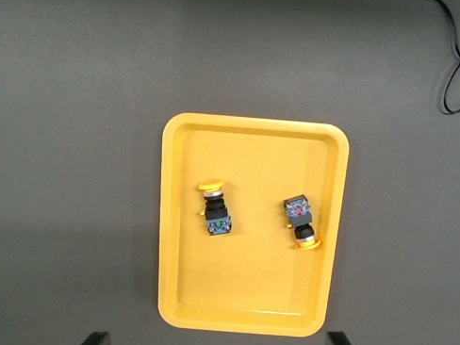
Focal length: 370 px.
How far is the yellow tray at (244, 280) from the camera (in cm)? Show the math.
Actual size ~ 33.1 cm
Edges: (240, 331), (257, 119)
Size in the image = sqrt((257 - 240)**2 + (331 - 119)**2) = 213 px
Distance from the camera = focal length * actual size / size in the image = 370 * 33.1 / 213 = 57.5 cm
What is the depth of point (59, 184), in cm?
56.5
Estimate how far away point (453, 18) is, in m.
0.497
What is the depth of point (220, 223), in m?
0.540
